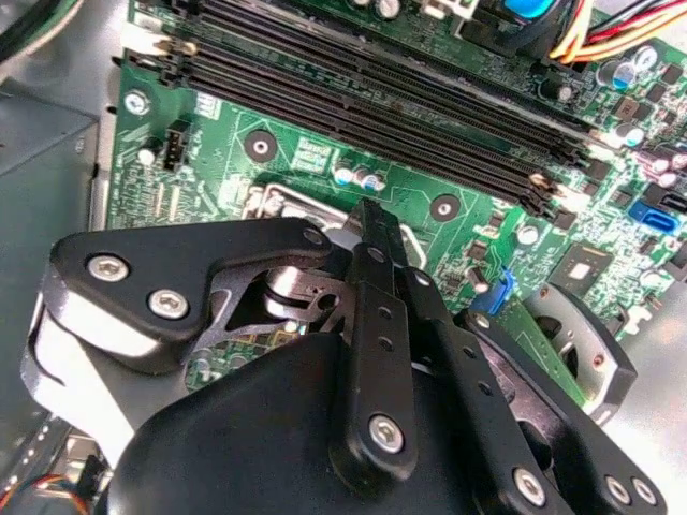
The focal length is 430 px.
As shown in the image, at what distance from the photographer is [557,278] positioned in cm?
18.9

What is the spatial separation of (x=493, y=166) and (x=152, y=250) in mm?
122

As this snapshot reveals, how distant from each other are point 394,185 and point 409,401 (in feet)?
0.344

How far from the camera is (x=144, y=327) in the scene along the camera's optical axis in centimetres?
6.6

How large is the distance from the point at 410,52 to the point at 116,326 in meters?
0.113

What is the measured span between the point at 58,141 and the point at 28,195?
0.81 inches

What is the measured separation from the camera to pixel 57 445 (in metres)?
0.194

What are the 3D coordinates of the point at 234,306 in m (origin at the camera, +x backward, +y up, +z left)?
(-0.103, -0.013, 0.026)

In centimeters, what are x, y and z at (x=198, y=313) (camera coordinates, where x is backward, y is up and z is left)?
(-7.4, -1.0, 2.5)

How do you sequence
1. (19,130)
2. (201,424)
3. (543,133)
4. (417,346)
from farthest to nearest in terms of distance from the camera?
(543,133), (19,130), (417,346), (201,424)

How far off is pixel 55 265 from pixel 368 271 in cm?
6.9

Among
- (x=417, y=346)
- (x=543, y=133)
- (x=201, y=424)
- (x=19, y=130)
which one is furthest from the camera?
(x=543, y=133)

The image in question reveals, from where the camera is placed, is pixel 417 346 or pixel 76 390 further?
pixel 417 346

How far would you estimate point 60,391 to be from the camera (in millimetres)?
75

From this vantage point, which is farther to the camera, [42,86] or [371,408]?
[42,86]

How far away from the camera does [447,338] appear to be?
0.099m

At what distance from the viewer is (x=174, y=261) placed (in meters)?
0.082

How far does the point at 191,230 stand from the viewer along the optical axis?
92 mm

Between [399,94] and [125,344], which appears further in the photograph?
[399,94]

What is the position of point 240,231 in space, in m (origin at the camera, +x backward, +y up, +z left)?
(-0.101, 0.005, 0.024)

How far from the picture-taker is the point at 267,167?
15.8cm

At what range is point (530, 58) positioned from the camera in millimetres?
132

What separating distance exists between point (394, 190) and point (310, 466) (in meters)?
0.120
